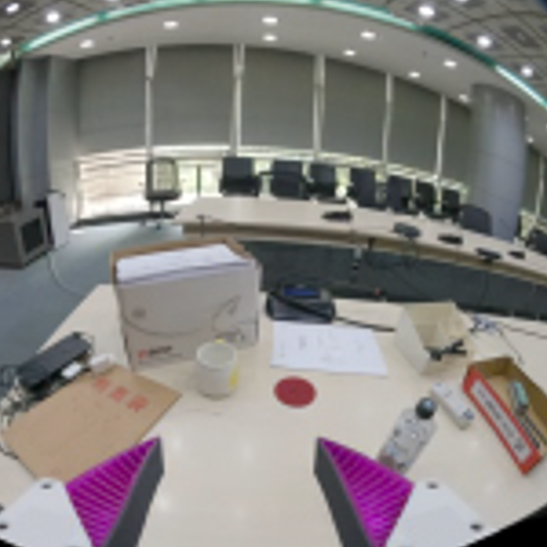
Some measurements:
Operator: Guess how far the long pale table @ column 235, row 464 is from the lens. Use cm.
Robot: Looks like 46.5 centimeters.
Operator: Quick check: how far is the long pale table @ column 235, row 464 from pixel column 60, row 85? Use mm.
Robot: It's about 5326 millimeters.
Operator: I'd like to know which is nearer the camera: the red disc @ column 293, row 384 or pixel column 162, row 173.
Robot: Going with the red disc @ column 293, row 384.
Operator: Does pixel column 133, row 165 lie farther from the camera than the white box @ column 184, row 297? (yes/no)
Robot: yes
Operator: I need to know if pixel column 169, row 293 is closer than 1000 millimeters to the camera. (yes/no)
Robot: yes
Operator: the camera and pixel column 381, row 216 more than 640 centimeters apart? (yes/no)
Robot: no
